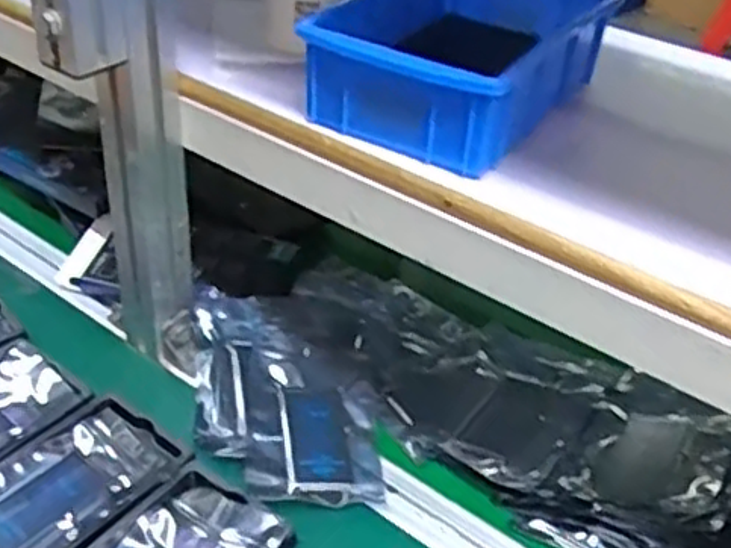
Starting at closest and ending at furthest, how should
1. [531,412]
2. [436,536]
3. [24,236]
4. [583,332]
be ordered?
[583,332] < [436,536] < [531,412] < [24,236]

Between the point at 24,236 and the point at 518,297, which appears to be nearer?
the point at 518,297

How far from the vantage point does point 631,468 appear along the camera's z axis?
0.609 m

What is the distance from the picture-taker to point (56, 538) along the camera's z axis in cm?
55.9

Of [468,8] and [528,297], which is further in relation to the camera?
[468,8]

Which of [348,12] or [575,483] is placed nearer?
[348,12]

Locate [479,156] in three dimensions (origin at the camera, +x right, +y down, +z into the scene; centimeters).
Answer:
(6.2, -6.5, 50.2)

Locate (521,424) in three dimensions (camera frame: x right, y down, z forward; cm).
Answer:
(10.9, 10.5, 64.5)

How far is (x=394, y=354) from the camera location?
2.345 feet

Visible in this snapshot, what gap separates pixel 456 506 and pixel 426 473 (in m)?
0.032

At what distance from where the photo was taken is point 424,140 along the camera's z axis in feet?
1.689

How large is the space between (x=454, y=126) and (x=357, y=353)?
0.858 ft

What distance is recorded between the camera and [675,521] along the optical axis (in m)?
0.549

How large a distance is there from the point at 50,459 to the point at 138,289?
14.1 cm

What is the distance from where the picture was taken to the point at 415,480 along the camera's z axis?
2.064 ft

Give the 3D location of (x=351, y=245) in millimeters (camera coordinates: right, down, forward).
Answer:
(-15, -30, 956)

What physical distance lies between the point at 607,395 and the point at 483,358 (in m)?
0.095

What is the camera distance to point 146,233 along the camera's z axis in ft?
2.082

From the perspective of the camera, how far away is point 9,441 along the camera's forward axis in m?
0.614

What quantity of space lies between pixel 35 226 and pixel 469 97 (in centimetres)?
58.5

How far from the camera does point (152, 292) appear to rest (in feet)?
2.239

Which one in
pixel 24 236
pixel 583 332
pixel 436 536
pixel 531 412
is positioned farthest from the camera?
pixel 24 236
